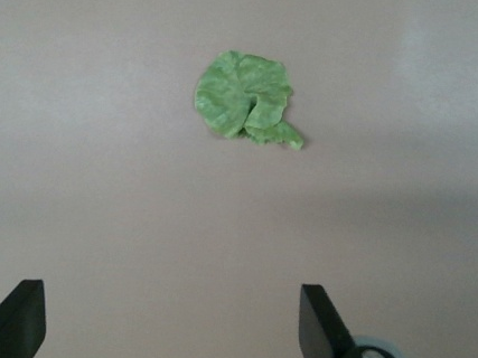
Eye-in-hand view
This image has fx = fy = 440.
Along the tool's up/down axis, how far is the lettuce at (247, 97) from the gripper's pointing line? Write n/a for anything that's not in the picture.
Answer: Up 0.083 m
